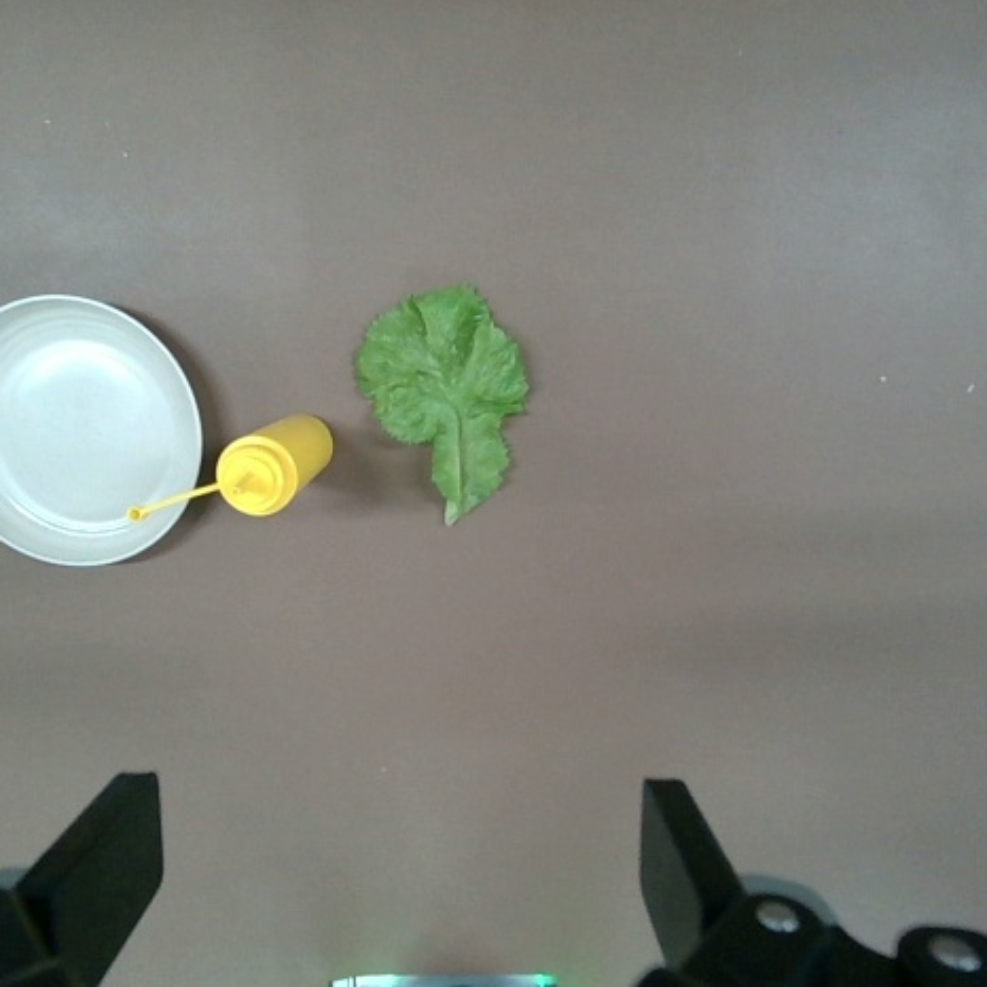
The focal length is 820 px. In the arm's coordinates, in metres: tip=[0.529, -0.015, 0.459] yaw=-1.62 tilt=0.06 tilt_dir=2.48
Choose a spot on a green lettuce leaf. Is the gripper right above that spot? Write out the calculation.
Green lettuce leaf: pixel (441, 373)
Spot straight below the gripper: (463, 480)
Gap right in the image ≈ -0.014 m
Gap up in the image ≈ 0.077 m
Image right, in the arm's axes = (cos(yaw), sin(yaw)) = (cos(-1.62), sin(-1.62)) = (-0.049, -0.999)
Image up, in the arm's axes = (-sin(yaw), cos(yaw)) = (0.999, -0.049)
Move = gap right × image right + gap up × image up = -0.014 × (-0.049, -0.999) + 0.077 × (0.999, -0.049) = (0.078, 0.010) m
Goal = tip + move = (0.529, -0.015) + (0.078, 0.010) = (0.607, -0.005) m
Distance to move = √(0.078² + 0.010²) = 0.079 m
Lined up (within 0.02 m)? 0.079 ≥ 0.02, so no
